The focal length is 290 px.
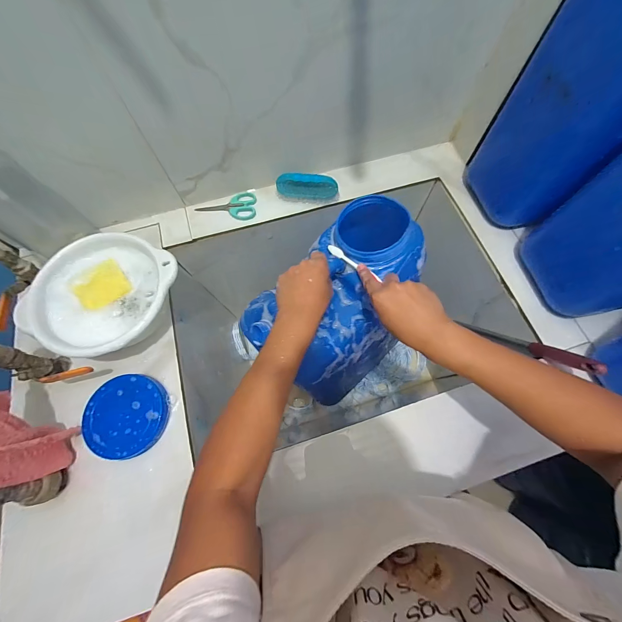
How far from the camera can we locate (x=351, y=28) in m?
0.402

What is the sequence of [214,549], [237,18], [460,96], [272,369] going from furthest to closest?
[460,96]
[237,18]
[272,369]
[214,549]

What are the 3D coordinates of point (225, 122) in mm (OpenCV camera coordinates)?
(-139, -306, 466)

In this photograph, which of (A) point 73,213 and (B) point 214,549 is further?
(A) point 73,213

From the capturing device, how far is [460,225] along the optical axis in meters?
0.581

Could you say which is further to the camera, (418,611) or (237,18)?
(237,18)

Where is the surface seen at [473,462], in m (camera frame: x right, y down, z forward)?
(0.240, 0.223, 0.424)

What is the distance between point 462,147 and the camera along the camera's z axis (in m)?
0.626

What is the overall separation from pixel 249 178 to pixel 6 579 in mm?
743

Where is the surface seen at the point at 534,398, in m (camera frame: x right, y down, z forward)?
(0.226, 0.089, 0.290)

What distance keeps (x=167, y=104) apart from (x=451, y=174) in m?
0.538

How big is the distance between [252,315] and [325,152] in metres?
0.445

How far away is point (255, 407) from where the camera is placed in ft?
0.999

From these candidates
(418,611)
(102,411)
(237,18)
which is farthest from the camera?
(102,411)

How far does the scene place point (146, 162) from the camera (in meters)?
0.499

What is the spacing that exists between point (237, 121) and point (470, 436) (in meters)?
0.620

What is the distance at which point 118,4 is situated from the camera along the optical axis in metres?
0.325

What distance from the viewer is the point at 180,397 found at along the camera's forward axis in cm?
46.0

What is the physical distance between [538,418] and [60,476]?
2.001 feet

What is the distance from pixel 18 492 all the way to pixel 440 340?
21.40 inches

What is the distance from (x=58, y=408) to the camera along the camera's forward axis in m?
0.455

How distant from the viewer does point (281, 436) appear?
79.7 cm

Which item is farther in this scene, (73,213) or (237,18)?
(73,213)
